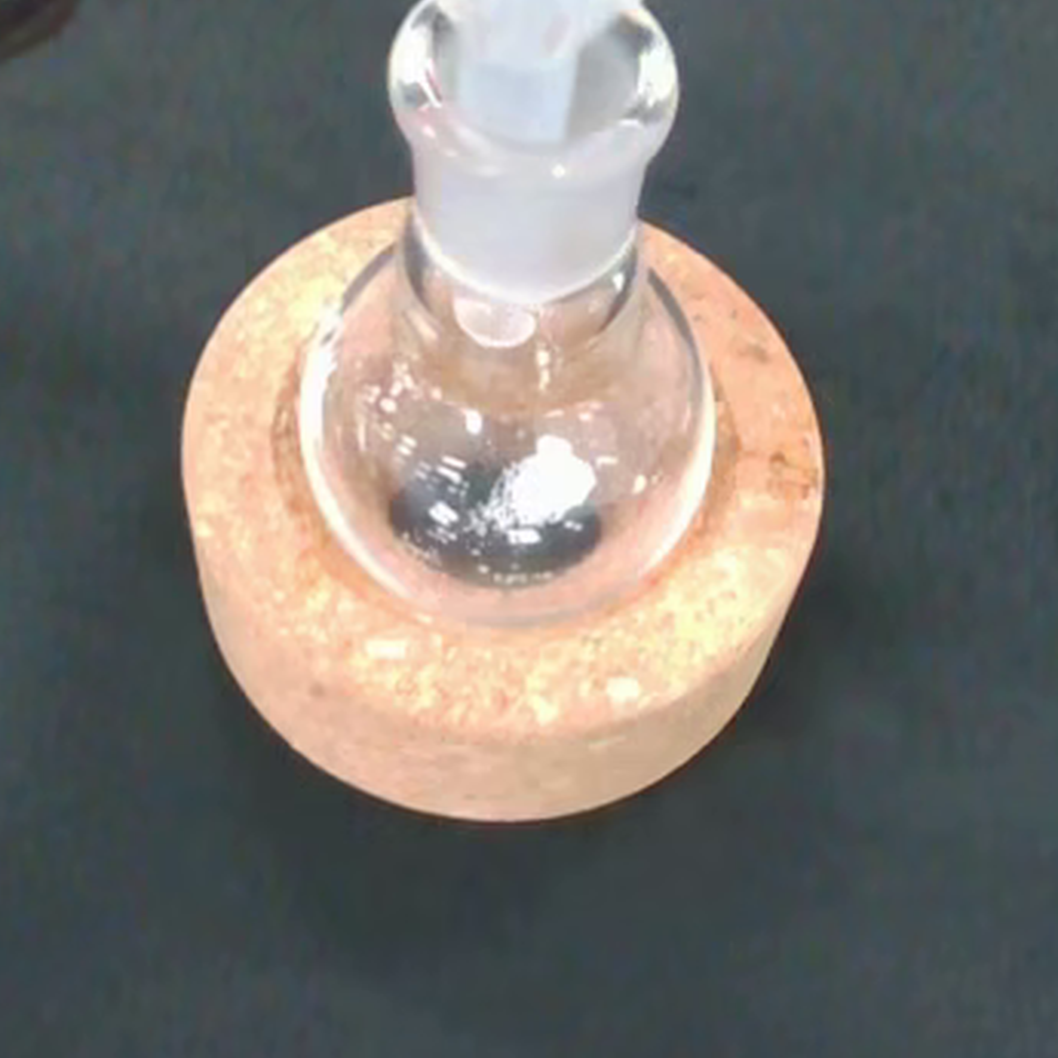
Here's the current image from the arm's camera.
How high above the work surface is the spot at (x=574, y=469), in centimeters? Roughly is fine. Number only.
4
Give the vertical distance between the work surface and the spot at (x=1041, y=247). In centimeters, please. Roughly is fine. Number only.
0
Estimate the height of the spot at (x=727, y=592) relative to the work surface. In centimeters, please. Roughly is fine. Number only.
3
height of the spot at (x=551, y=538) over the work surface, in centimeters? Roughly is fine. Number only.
3
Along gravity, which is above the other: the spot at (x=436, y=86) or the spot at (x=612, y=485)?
spot at (x=436, y=86)
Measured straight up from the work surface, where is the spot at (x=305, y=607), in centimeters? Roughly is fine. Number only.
3
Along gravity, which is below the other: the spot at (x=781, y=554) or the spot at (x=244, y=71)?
spot at (x=244, y=71)
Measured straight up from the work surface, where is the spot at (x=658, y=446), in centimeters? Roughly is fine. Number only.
4
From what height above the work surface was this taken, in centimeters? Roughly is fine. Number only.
22
